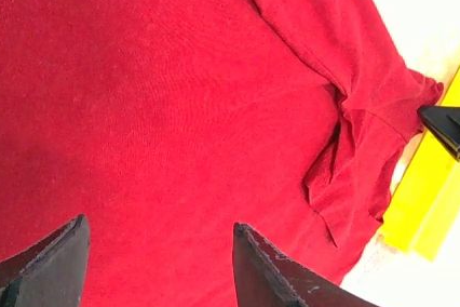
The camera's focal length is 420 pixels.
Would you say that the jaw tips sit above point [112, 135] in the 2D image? No.
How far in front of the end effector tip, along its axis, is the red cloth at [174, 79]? That'd be 5.7 inches.
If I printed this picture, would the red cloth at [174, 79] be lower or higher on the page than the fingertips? In the picture, the red cloth at [174, 79] appears higher than the fingertips.
